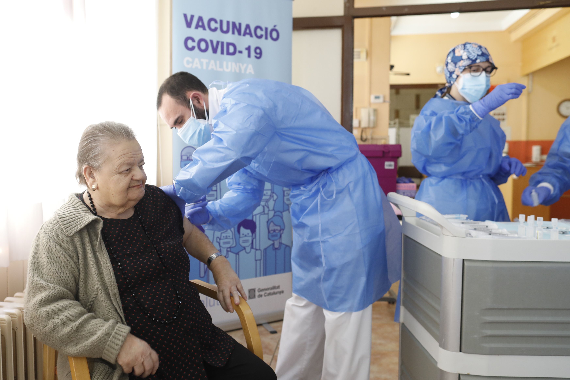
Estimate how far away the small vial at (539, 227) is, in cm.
120.6
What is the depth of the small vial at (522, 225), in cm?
125.6
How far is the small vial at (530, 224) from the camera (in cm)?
123.3
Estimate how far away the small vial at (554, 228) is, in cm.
121.1
